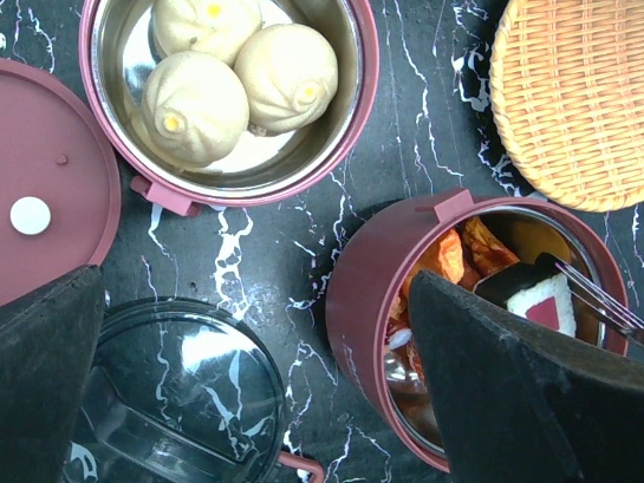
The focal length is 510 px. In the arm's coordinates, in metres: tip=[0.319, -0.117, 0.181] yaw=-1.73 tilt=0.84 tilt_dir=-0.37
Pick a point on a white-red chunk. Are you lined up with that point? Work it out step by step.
White-red chunk: pixel (545, 304)
Going straight down, the gripper lands at: (195, 229)
Offset right in the image ≈ 0.165 m
Offset up in the image ≈ -0.032 m
Image right, in the arm's axes = (cos(yaw), sin(yaw)) = (cos(-1.73), sin(-1.73)) = (-0.159, -0.987)
Image up, in the arm's axes = (-sin(yaw), cos(yaw)) = (0.987, -0.159)
Move = offset right × image right + offset up × image up = 0.165 × (-0.159, -0.987) + (-0.032) × (0.987, -0.159) = (-0.058, -0.158) m
Target = tip + move = (0.319, -0.117) + (-0.058, -0.158) = (0.261, -0.275) m
Distance to move = √((-0.058)² + (-0.158)²) = 0.168 m
Lined up (within 0.02 m)? 0.168 ≥ 0.02, so no
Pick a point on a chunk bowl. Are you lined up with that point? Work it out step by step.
Chunk bowl: pixel (363, 319)
Going straight down, the gripper lands at: (195, 229)
Offset right in the image ≈ 0.074 m
Offset up in the image ≈ -0.040 m
Image right, in the arm's axes = (cos(yaw), sin(yaw)) = (cos(-1.73), sin(-1.73)) = (-0.159, -0.987)
Image up, in the arm's axes = (-sin(yaw), cos(yaw)) = (0.987, -0.159)
Move = offset right × image right + offset up × image up = 0.074 × (-0.159, -0.987) + (-0.040) × (0.987, -0.159) = (-0.051, -0.067) m
Target = tip + move = (0.319, -0.117) + (-0.051, -0.067) = (0.268, -0.184) m
Distance to move = √((-0.051)² + (-0.067)²) = 0.084 m
Lined up (within 0.02 m)? 0.084 ≥ 0.02, so no
